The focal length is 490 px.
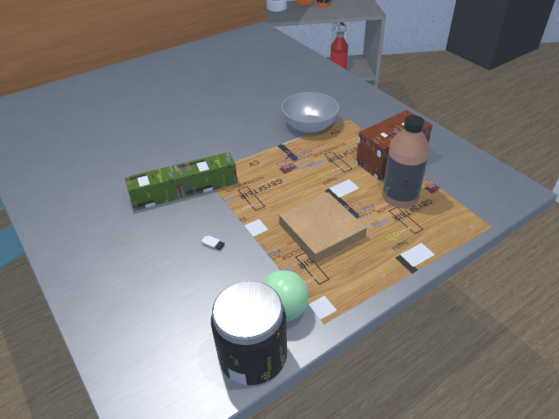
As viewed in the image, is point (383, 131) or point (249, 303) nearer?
point (249, 303)

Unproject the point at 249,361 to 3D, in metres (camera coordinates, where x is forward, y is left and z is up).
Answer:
(0.569, 0.035, -0.175)

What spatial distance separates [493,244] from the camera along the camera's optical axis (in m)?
0.797

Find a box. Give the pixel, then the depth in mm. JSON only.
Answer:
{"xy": [322, 227], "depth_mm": 779}

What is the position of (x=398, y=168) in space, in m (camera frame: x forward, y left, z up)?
(0.788, -0.192, 0.067)

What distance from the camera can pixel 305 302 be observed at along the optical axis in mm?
654

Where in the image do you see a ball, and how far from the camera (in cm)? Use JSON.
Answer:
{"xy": [289, 292], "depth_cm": 63.8}

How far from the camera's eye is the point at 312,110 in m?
1.052

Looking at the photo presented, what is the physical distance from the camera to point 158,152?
0.975m

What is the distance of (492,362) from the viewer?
1578 millimetres

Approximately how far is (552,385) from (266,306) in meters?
1.357

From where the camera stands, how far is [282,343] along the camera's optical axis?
1.930ft

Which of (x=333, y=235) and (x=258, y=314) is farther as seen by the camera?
(x=333, y=235)

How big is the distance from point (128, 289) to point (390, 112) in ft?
2.151

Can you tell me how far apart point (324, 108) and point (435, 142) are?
9.46 inches

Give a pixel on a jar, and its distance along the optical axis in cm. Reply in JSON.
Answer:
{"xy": [249, 332], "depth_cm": 54.8}

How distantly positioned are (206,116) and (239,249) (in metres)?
0.398

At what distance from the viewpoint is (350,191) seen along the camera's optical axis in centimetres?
87.4

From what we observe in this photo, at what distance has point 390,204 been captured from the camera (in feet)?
2.769

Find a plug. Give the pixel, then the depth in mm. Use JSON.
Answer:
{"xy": [212, 243], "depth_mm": 783}

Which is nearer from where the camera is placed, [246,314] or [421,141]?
[246,314]
